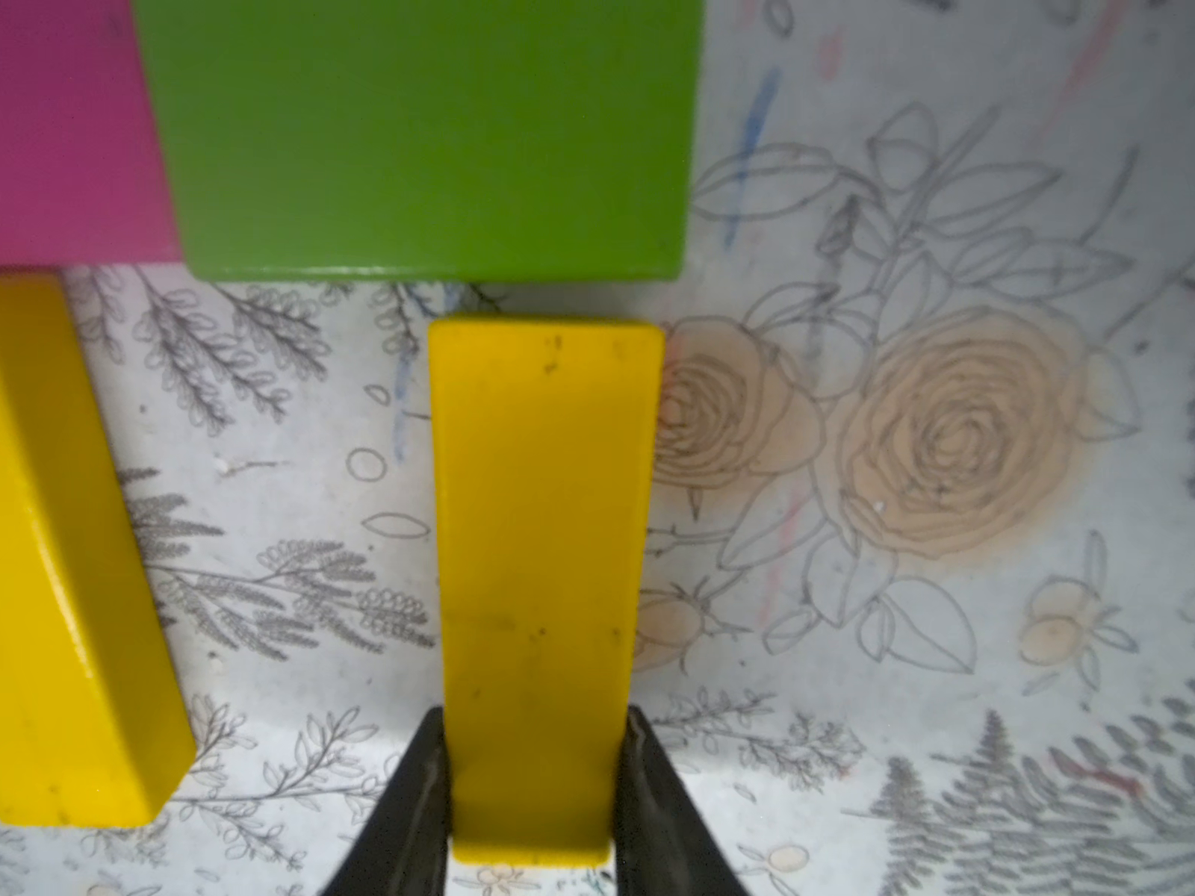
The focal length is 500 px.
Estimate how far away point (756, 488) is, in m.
0.08
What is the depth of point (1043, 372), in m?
0.08
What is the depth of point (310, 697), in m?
0.10
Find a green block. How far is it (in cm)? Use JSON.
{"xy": [388, 138], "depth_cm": 5.7}
